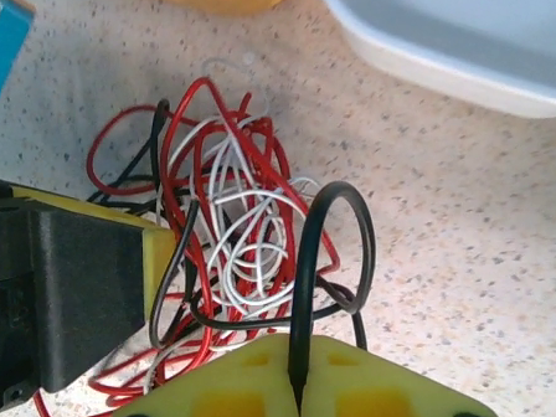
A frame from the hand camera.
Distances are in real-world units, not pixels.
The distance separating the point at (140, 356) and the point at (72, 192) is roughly 4 inches.
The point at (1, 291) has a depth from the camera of 6 inches.
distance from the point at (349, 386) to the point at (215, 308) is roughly 7 inches
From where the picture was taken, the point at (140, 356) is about 10 inches away.
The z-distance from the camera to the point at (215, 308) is 9 inches.
